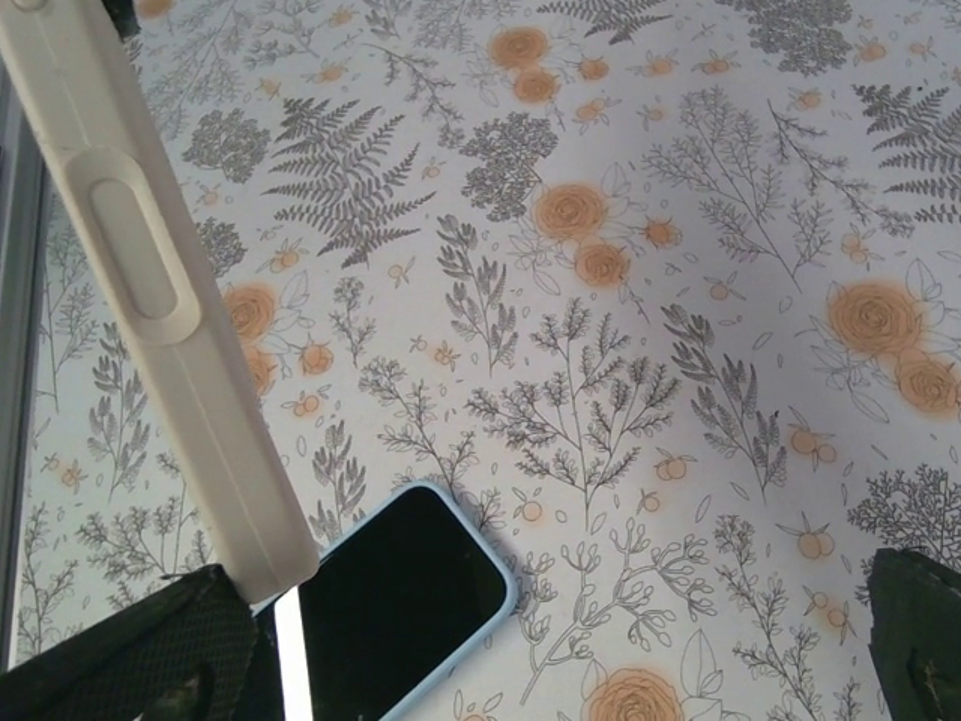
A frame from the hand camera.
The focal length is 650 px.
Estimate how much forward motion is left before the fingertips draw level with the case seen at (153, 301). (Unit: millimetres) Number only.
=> 9
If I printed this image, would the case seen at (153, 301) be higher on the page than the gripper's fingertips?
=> yes
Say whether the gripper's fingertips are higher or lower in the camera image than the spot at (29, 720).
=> higher
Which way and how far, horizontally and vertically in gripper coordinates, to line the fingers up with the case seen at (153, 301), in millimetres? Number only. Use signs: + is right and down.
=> -56, -42
